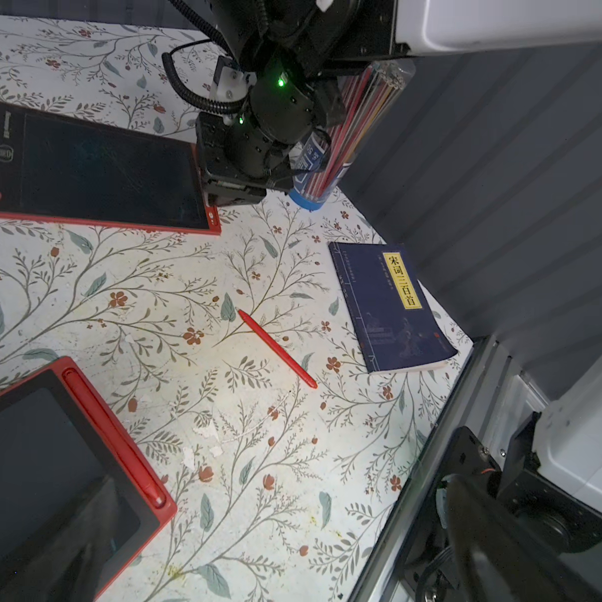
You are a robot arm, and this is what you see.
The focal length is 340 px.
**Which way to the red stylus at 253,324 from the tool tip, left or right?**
left

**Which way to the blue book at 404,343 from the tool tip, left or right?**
right

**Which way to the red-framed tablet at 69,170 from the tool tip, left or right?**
left

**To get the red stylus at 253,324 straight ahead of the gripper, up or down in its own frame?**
down

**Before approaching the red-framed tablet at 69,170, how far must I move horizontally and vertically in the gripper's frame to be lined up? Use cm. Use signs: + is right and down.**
-21.7, -4.1

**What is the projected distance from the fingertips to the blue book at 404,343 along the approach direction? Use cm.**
30.3

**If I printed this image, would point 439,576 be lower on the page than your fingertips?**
yes

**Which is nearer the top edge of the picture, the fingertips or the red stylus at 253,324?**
the red stylus at 253,324

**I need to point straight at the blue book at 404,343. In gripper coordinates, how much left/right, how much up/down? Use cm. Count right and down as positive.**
16.2, 15.7

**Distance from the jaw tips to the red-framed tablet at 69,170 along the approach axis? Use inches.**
12.1

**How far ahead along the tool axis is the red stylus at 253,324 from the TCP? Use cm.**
25.1

